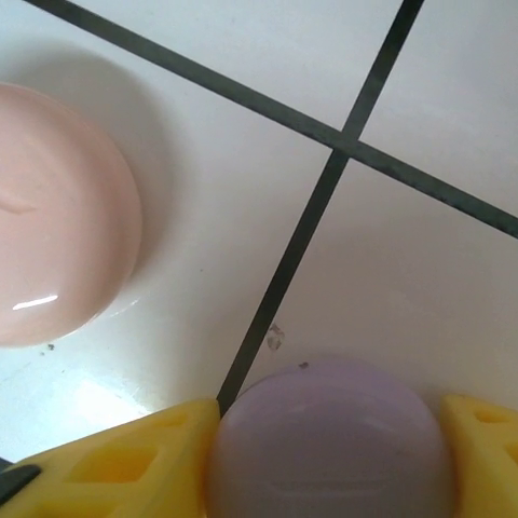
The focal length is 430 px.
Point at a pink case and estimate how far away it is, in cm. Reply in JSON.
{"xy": [39, 216], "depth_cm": 7.4}
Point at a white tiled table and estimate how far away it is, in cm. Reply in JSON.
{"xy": [492, 325], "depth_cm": 9.1}
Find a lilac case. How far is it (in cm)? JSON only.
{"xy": [330, 459], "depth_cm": 7.5}
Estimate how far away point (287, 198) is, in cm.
9.0
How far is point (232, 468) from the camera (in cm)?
7.7
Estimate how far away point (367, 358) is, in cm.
9.3
